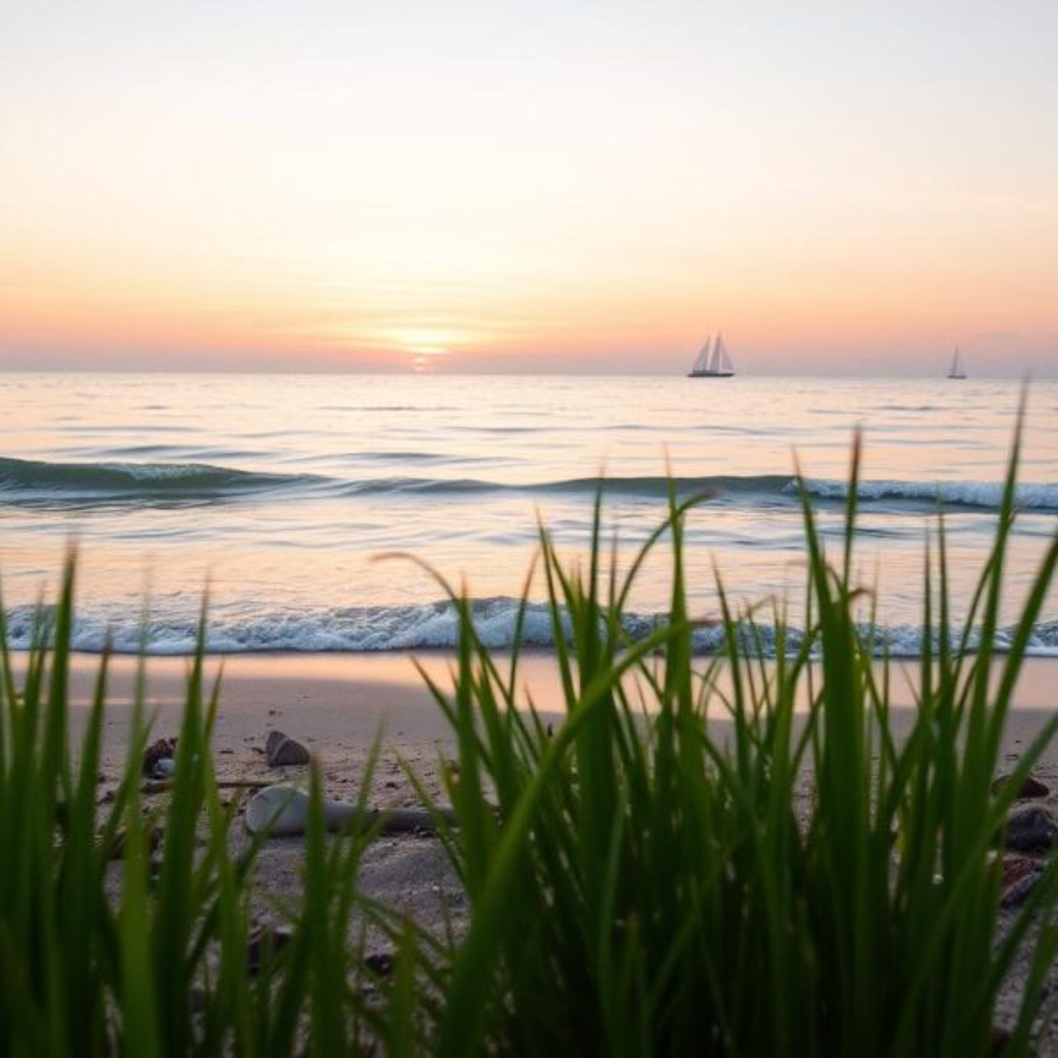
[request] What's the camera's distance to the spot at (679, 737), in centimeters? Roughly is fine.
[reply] That's 119 cm.
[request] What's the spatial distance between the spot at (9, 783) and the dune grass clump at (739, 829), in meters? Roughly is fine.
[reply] About 0.42 m apart.
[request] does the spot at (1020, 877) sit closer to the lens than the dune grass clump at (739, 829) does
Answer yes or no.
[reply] No.
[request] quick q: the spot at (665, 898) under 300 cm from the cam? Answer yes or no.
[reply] Yes.
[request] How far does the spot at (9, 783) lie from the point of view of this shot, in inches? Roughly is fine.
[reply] Depth: 43 in.
